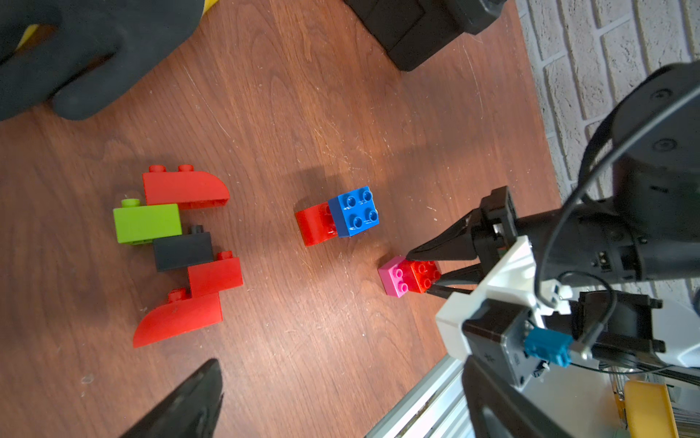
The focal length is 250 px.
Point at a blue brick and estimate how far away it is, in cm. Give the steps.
Position in the image: (353, 210)
Opposite edges: (333, 219), (375, 206)
Span in the image = sqrt((375 - 333)**2 + (219 - 206)**2) = 44 px
Physical span ~ 3.6 cm
Depth = focal length * physical span / span in the image = 250 * 3.6 / 44 = 20.5 cm
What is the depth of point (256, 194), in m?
0.216
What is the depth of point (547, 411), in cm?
43.7
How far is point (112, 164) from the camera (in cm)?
16.7
